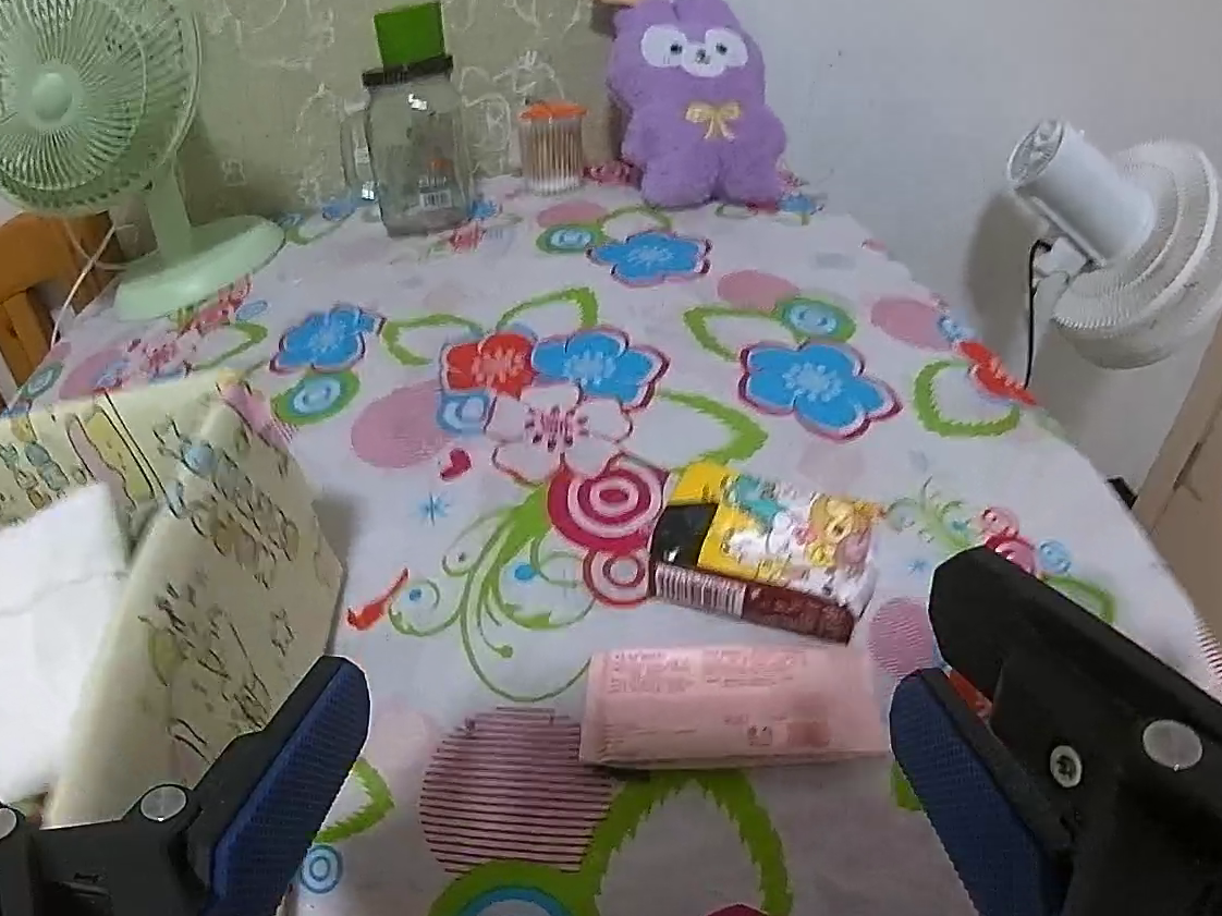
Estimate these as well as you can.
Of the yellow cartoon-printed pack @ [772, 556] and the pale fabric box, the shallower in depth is the pale fabric box.
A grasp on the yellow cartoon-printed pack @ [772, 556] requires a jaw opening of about 4.8cm.
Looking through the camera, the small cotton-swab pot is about 52.5cm away.
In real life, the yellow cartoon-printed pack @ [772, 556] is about 7.4cm long.
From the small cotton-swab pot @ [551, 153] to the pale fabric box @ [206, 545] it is 48.4cm.
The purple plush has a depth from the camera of 46.9cm.
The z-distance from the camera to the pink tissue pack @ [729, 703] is 18.9cm.
